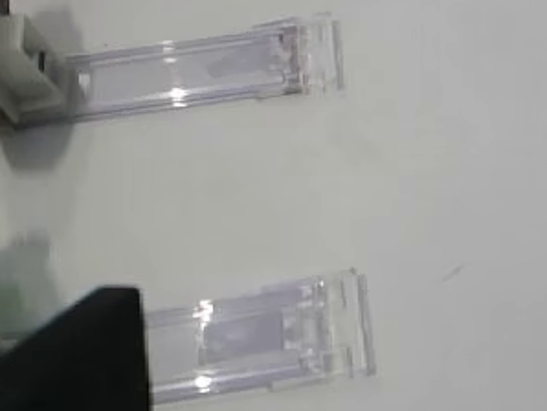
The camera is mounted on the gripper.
- how far away is point 531,193 from the camera in this shot
(A) 0.208 metres
(B) 0.126 metres
(C) 0.341 metres
(D) 0.560 metres
- C
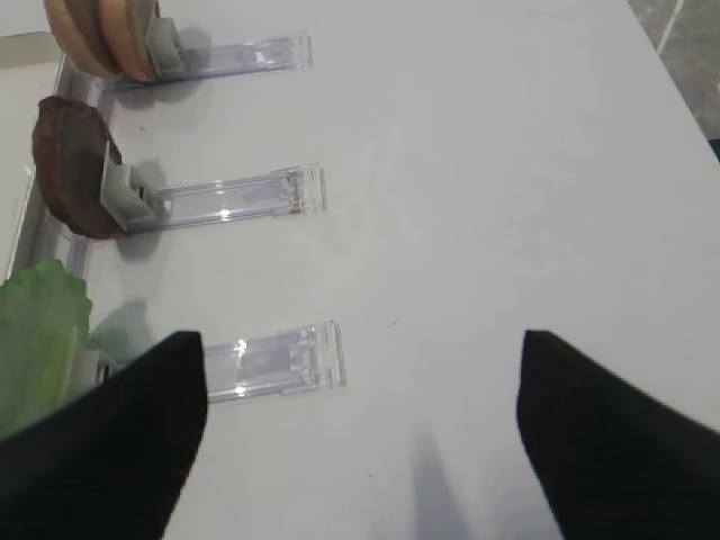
- how far away is point 61,300 from the camera in this shot
(A) 0.201 metres
(B) 0.292 metres
(C) 0.426 metres
(D) 0.621 metres
- B
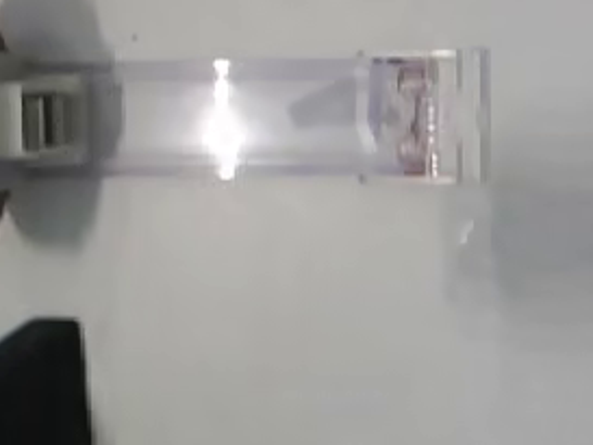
- how far away is point 326,365 from the camera in this shot
(A) 0.449 metres
(B) 0.160 metres
(C) 0.318 metres
(D) 0.226 metres
- C
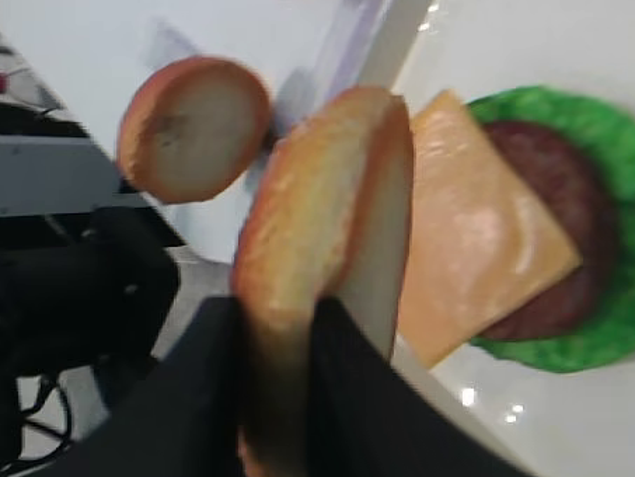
- how far away is point 617,434 from the camera in this shot
(A) 0.300 metres
(B) 0.436 metres
- A
